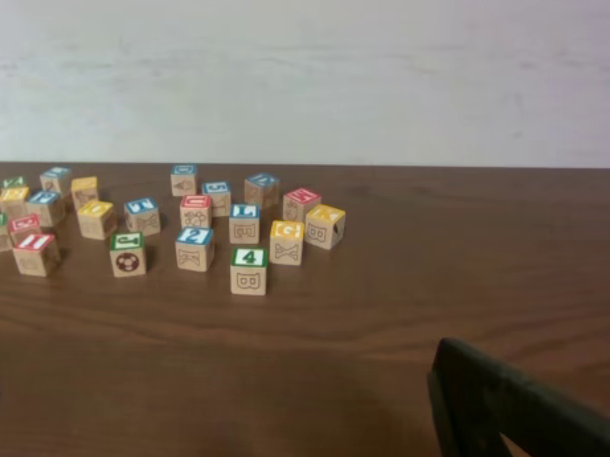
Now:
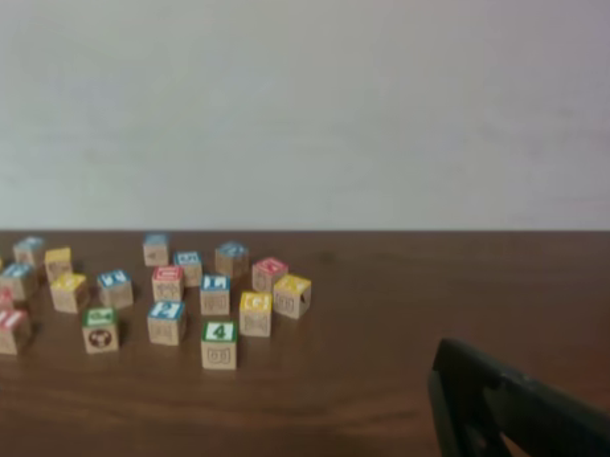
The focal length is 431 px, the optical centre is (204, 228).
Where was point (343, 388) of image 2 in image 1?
[376, 317]
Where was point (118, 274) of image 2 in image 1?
[145, 202]
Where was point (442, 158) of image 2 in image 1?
[496, 85]
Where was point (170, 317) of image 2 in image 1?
[198, 242]
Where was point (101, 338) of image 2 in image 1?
[128, 262]
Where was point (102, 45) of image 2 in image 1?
out of view
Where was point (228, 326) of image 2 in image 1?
[258, 252]
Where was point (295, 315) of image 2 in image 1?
[327, 246]
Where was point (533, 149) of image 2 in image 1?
[606, 73]
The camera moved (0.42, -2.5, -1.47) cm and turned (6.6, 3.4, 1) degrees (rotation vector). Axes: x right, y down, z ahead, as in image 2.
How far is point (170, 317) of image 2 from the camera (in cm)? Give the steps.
Same point in image 1: (198, 242)
Lens distortion: small
With the camera's turn undone = (198, 242) rotated by (-6.6, -3.4, -1) degrees = (173, 293)
Shift in y = 293 − 317 = -24 px
Pixels from centre = 293 − 228 = 65 px
Depth = (focal length × move down − pixels from centre × move ahead) ÷ shift = (431 × (-2.5) − 65 × (-1.47)) ÷ (-24) = (-1077.5 − (-95.55)) ÷ (-24) = -981.95 ÷ (-24) = 40.9 cm
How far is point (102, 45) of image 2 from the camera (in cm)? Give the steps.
Same point in image 1: out of view, so can't triangulate
Estimated depth ≈ 55.4 cm
